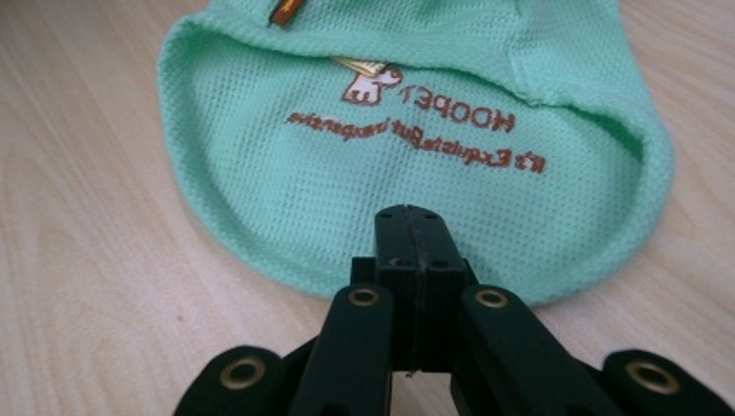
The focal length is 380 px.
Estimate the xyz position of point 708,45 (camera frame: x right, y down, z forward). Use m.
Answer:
(0.135, -0.064, 0.148)

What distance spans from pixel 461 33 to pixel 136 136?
0.141 metres

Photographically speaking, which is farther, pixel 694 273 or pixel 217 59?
pixel 217 59

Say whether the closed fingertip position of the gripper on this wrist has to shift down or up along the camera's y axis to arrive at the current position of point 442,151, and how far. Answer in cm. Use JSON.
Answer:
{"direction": "up", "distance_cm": 2.7}

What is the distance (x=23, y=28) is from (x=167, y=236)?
5.91 inches

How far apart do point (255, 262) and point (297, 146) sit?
4.7 centimetres

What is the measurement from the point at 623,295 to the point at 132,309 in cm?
15.6

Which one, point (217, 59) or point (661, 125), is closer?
point (661, 125)

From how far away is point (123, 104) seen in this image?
0.160 metres

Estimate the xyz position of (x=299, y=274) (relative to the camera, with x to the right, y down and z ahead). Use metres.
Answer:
(-0.022, 0.021, 0.121)

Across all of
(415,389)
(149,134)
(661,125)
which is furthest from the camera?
(149,134)

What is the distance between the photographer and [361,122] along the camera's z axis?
145 mm

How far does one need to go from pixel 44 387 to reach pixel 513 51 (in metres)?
0.203

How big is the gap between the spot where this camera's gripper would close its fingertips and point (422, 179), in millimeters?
30

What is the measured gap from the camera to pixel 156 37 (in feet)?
0.574

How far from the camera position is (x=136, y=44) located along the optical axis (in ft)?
0.573

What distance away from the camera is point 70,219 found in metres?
0.140

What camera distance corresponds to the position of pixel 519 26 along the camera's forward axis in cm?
15.4

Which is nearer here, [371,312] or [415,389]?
[371,312]

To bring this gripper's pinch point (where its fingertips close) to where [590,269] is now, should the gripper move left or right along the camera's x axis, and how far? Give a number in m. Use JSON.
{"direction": "right", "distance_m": 0.059}

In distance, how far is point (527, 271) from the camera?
11.6 cm

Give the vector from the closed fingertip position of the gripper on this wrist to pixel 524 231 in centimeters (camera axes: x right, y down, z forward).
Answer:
(4.3, 0.1, 1.1)

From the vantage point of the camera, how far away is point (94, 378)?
116mm

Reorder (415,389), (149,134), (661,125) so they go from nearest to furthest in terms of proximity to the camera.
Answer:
(415,389) → (661,125) → (149,134)

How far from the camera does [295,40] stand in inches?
6.07

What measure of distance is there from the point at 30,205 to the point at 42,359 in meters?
0.061

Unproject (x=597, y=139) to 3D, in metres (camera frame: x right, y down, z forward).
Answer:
(0.083, -0.025, 0.136)
